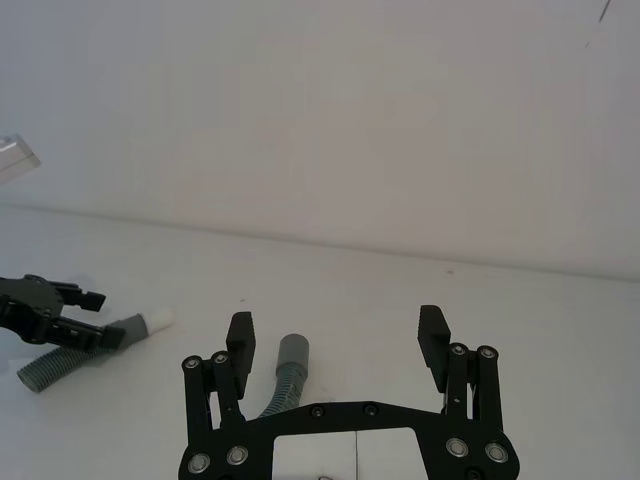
distance camera the surface at 72,193
Use m. Roughly is fine.
0.66 meters.
Under 0.9 meters from the camera, the surface at 352,265? Reply YES or NO.
YES.
Give an estimate of the distance between the surface at 425,169 and the surface at 72,193. Use m. Roughly is fine.
0.57 meters.
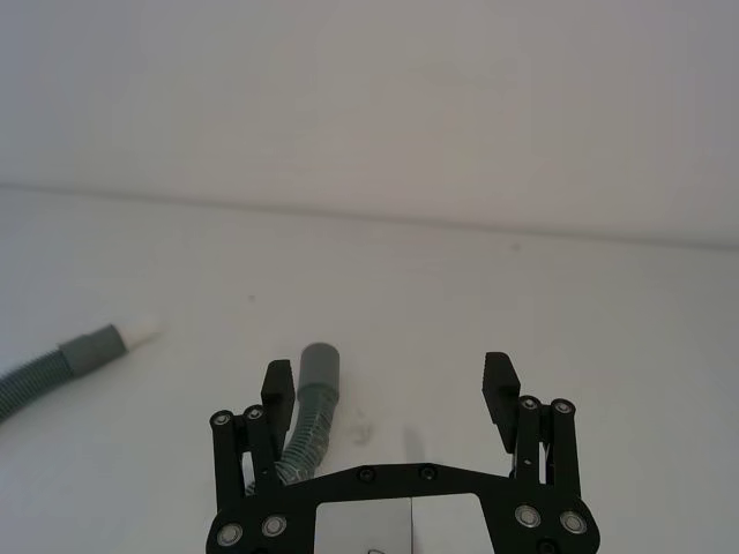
distance camera the surface at 698,404
Use m. Roughly is fine.
0.32 meters.
Under 0.3 meters from the camera, the surface at 171,103? Reply YES or NO.
NO.
Give an estimate of the distance between the surface at 698,404 and the surface at 203,414. Use m. Roughly is fine.
0.35 meters.
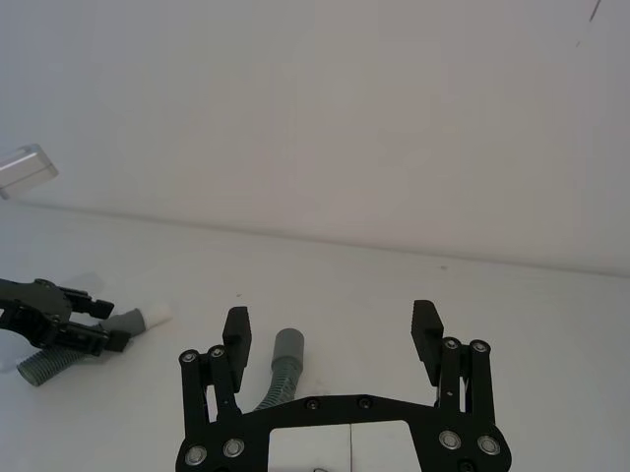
distance camera the surface at 105,30
Use m. Roughly is fine.
0.51 meters.
Under 0.3 meters from the camera, the surface at 556,339? Reply YES or NO.
NO.
Give an estimate of the distance between the surface at 353,128 and the surface at 113,131. Use m. Roughly is fine.
0.37 meters.
